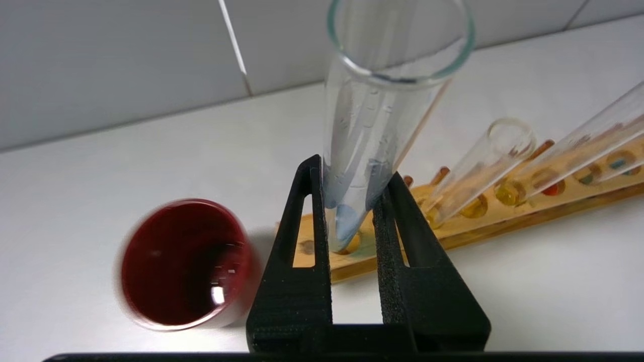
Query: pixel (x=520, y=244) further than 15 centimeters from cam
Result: yes
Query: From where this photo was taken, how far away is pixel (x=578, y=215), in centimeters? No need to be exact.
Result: It's about 30 centimeters away.
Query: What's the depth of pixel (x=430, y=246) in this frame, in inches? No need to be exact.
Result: Depth: 3 inches.
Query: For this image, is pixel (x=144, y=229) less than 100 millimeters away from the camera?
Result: no
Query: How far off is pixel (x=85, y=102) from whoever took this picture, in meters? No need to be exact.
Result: The depth is 0.32 meters.
